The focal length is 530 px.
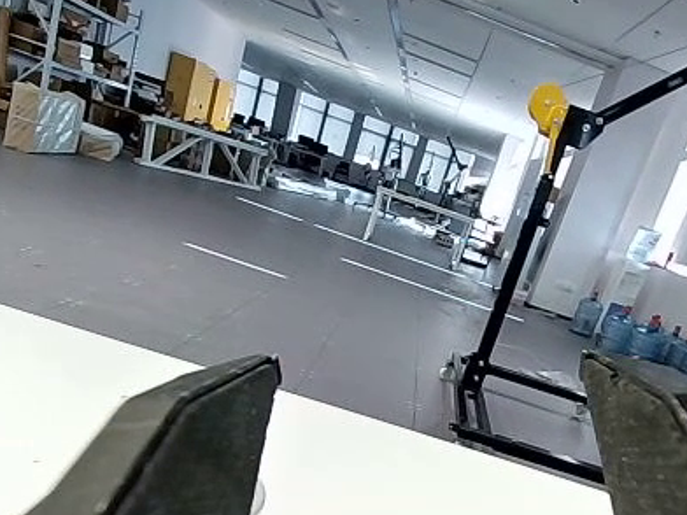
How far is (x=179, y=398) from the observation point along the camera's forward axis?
0.072m

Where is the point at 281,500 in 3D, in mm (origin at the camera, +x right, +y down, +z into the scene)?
(-33, 127, 269)

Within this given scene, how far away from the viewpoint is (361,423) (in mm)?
372

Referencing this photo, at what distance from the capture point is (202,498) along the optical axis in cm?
7.0

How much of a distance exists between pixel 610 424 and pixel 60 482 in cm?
7.7

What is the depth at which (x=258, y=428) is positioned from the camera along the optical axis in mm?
90

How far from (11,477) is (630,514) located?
0.864ft

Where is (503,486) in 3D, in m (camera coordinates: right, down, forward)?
(0.109, 0.155, 0.335)

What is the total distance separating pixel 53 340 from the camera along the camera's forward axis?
0.380 meters

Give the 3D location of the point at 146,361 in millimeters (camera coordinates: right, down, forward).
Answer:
(-134, 73, 379)

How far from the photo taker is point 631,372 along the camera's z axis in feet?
0.250

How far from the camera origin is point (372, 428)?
1.213 ft

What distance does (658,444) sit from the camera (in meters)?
0.063

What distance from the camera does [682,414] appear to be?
0.061 meters

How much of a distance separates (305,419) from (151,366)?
111 millimetres
